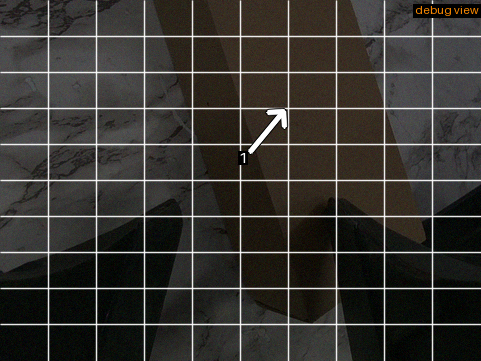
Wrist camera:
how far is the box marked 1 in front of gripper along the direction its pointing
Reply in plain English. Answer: Looks like 1.1 inches.
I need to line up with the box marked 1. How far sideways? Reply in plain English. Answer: Probably 0.5 inches right.
